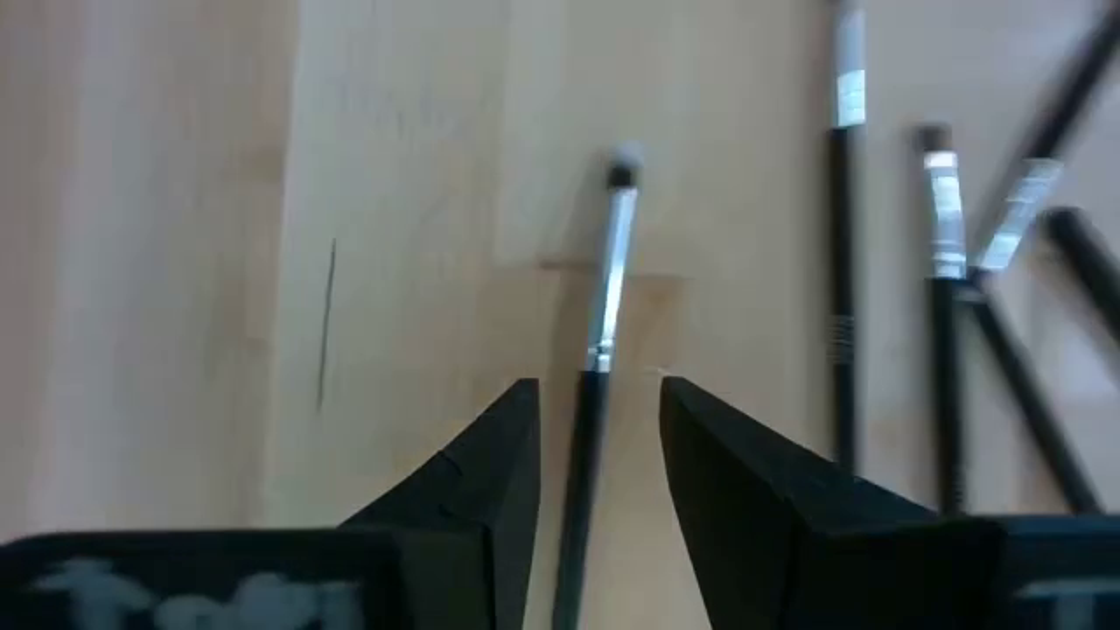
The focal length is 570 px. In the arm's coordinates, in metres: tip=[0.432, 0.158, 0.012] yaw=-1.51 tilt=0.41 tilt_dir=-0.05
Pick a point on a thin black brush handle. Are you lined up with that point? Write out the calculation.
Thin black brush handle: pixel (592, 378)
Going straight down, the gripper lands at: (600, 397)
Offset right in the picture ≈ -0.002 m
Offset up in the picture ≈ 0.004 m
Picture right, in the arm's axes = (cos(yaw), sin(yaw)) = (cos(-1.51), sin(-1.51)) = (0.061, -0.998)
Picture up, in the arm's axes = (-sin(yaw), cos(yaw)) = (0.998, 0.061)
Move = offset right × picture right + offset up × picture up = -0.002 × (0.061, -0.998) + 0.004 × (0.998, 0.061) = (0.004, 0.002) m
New position = tip + move = (0.432, 0.158) + (0.004, 0.002) = (0.436, 0.160) m
Distance to move = √(0.004² + 0.002²) = 0.004 m
Lined up (within 0.02 m)? 0.004 < 0.02, so yes
